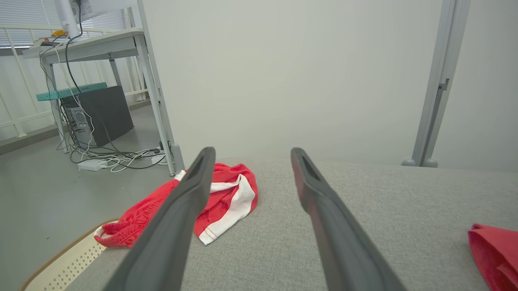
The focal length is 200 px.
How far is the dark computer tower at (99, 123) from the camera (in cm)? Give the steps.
Physical span: about 43.9 cm
Edge pixels: (90, 91), (106, 143)
Span in pixels = sqrt((106 - 90)^2 + (143 - 91)^2) = 54 px
Depth = focal length * physical span / span in pixels = 200 * 43.9 / 54 = 162.6 cm
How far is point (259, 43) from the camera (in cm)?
64.8
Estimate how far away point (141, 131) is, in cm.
189.1
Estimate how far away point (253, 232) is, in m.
0.27
